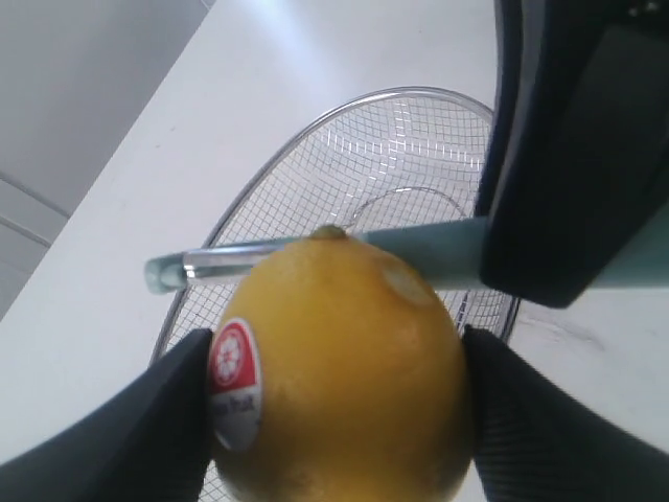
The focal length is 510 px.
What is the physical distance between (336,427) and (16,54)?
38.40 inches

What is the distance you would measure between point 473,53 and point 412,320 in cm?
38.6

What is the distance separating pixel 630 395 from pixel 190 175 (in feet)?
1.368

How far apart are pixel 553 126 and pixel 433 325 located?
0.042m

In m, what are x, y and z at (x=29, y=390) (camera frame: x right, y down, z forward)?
(-0.281, 0.151, 0.483)

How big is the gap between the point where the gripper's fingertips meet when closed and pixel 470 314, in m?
0.218

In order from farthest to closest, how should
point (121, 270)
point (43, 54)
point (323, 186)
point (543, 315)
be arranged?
point (43, 54) > point (121, 270) > point (323, 186) > point (543, 315)

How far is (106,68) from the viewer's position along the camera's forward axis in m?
0.967

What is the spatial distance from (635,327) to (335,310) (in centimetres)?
24.9

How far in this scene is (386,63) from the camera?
473 millimetres

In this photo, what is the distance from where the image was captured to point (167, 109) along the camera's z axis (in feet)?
1.993

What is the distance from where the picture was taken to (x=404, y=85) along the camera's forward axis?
1.471 feet

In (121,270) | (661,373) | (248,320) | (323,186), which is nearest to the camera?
(248,320)

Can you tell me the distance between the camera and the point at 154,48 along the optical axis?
1.026 metres

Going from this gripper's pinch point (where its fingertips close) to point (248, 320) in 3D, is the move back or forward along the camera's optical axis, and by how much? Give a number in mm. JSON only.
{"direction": "back", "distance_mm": 20}

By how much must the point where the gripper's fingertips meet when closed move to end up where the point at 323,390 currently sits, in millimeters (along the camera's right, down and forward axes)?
(-3, -4, -32)

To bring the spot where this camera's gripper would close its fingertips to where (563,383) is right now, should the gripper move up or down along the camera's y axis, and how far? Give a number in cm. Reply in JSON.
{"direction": "down", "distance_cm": 5.2}

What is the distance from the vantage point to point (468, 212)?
1.148ft

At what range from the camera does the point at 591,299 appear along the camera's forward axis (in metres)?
0.297

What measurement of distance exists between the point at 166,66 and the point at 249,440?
42.92 inches

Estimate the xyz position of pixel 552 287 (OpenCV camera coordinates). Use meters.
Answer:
(0.044, 0.012, 0.104)

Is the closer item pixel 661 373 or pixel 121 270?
pixel 661 373

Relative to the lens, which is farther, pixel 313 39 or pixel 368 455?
pixel 313 39

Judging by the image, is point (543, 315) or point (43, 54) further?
point (43, 54)

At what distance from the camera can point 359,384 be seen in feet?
0.289

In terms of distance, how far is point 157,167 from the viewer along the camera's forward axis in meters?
0.558

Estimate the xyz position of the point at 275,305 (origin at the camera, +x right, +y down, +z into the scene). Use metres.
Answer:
(-0.011, 0.015, 0.098)
